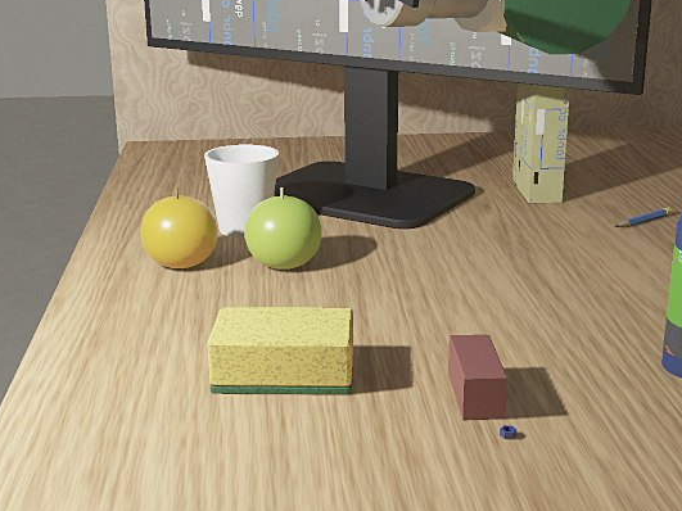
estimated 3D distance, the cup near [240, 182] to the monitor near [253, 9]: 260mm
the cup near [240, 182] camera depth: 1022mm
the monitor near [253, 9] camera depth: 1179mm
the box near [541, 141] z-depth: 1126mm
